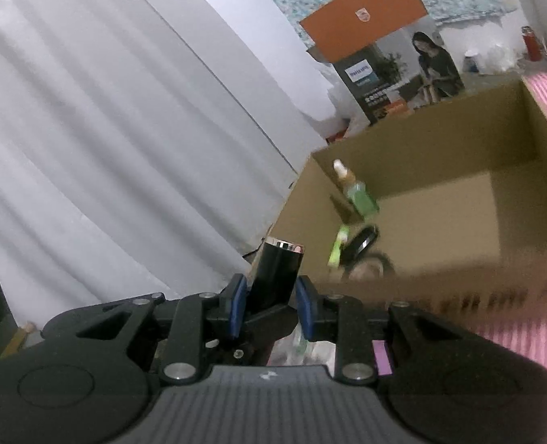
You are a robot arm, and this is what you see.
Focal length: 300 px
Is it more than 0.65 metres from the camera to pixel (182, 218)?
Yes.

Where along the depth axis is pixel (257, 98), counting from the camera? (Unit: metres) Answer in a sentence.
From the lens, pixel (257, 98) is about 1.488 metres away.

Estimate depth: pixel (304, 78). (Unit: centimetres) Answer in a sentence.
In this image, the depth of pixel (304, 78) is roughly 154.3 centimetres.

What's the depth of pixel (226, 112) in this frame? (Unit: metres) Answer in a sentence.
In camera coordinates, pixel (226, 112) has a depth of 1.486 metres.

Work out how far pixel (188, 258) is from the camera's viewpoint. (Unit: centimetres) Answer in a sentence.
From where the picture was taken, pixel (188, 258) is about 128.6 centimetres away.

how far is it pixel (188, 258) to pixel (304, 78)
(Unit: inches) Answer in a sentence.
The straight-line distance between pixel (188, 258) and pixel (304, 78) is 44.4 inches.

